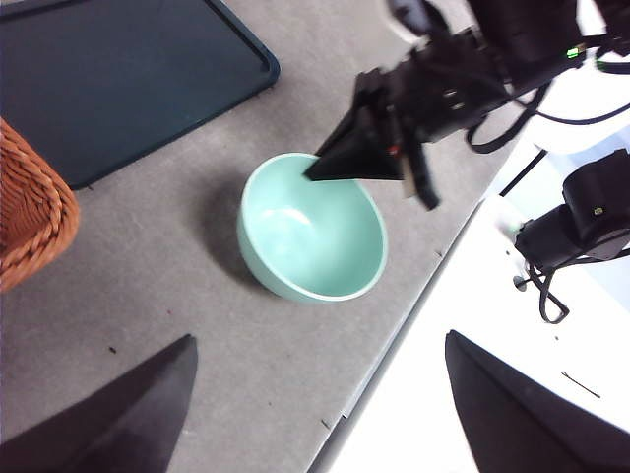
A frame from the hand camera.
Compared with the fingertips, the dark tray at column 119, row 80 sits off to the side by 17.4 cm left.
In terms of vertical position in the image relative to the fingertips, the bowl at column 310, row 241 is further up.
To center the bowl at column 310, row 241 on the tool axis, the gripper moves 1.2 cm left and 7.1 cm down.
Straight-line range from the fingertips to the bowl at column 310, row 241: 27.2 cm.
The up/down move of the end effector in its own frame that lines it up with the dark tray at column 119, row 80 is 6.2 cm up.
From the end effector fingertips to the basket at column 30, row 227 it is 22.5 cm.
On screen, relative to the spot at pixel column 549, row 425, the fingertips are higher.
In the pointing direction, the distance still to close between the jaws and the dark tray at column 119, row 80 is 30.0 cm.
